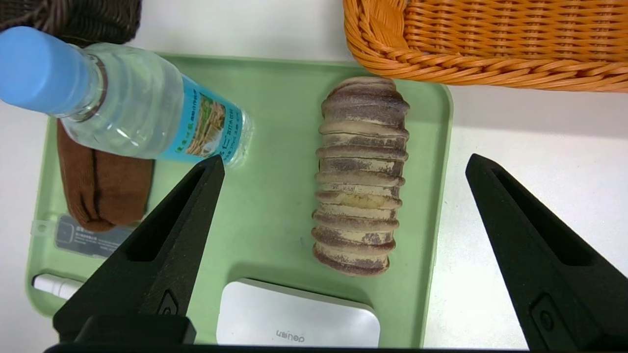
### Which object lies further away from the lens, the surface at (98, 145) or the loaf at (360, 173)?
the loaf at (360, 173)

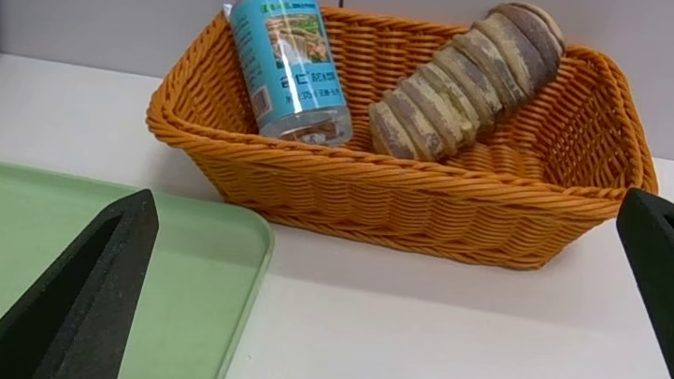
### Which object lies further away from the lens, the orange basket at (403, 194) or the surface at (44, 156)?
the surface at (44, 156)

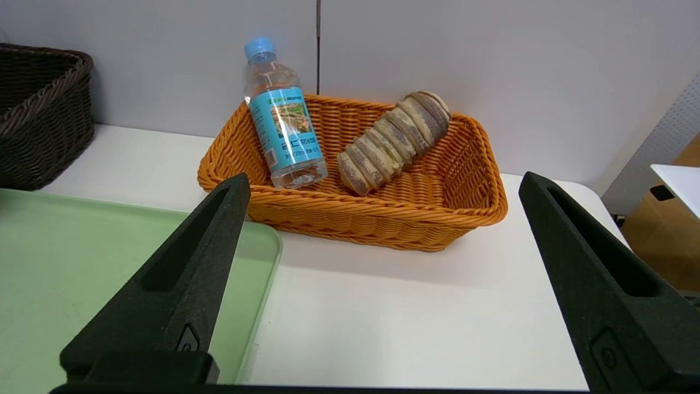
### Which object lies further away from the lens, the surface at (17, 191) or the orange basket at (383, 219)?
the surface at (17, 191)

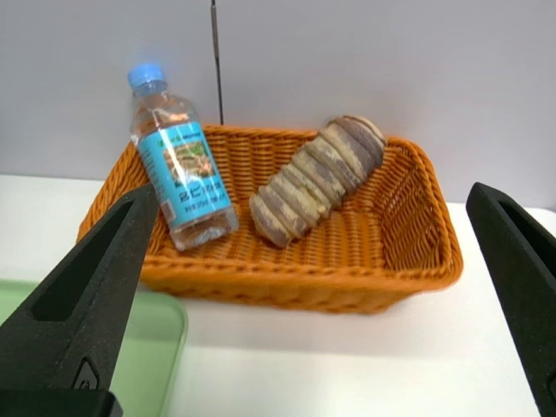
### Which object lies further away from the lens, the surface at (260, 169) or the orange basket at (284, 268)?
the surface at (260, 169)

